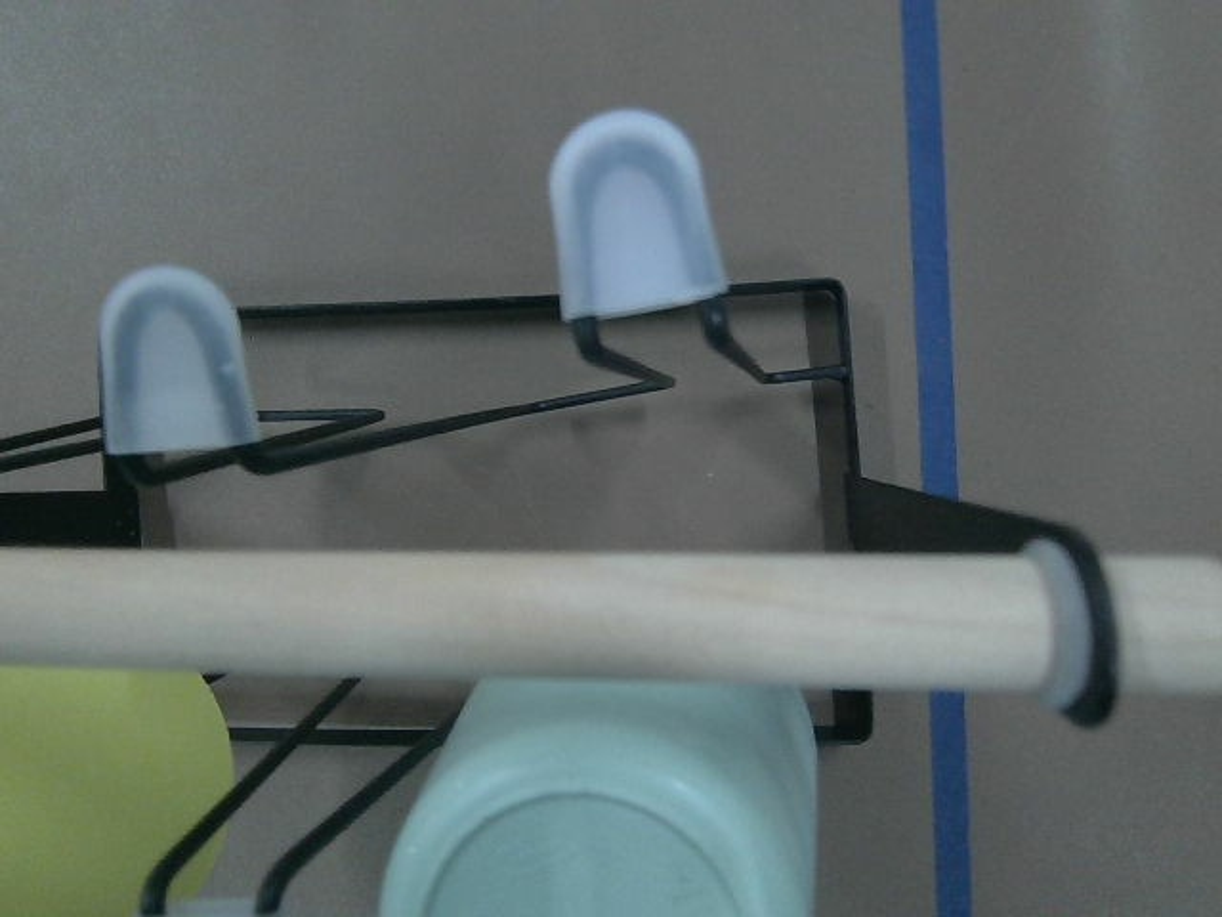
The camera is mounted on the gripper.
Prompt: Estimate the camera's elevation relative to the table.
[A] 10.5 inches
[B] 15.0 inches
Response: [A]

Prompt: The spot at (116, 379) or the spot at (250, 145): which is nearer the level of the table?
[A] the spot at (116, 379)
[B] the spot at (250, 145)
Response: [B]

